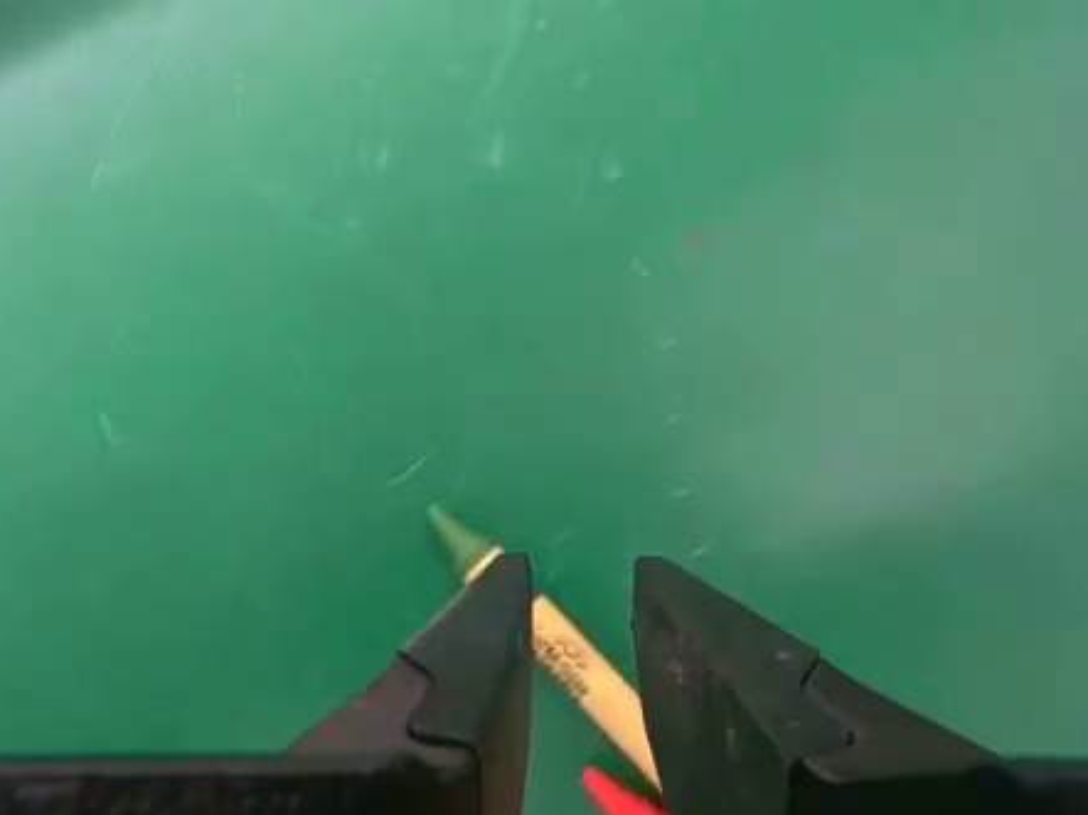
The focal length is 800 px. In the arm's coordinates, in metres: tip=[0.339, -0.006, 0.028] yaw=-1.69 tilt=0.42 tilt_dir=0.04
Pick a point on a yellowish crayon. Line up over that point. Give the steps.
Yellowish crayon: at (564, 663)
Spot straight below the gripper: (581, 569)
Gap right in the picture: about -0.002 m
Gap up in the picture: about -0.015 m
Picture right, in the arm's axes = (cos(yaw), sin(yaw)) = (cos(-1.69), sin(-1.69)) = (-0.119, -0.993)
Picture up, in the arm's axes = (-sin(yaw), cos(yaw)) = (0.993, -0.119)
Move = gap right * picture right + gap up * picture up = -0.002 * (-0.119, -0.993) + (-0.015) * (0.993, -0.119) = (-0.015, 0.004) m
Target = tip + move = (0.339, -0.006) + (-0.015, 0.004) = (0.324, -0.002) m
Length of the move = sqrt((-0.015)^2 + 0.004^2) = 0.016 m
Lined up to begin with (within 0.02 m)? 0.016 < 0.02, so yes
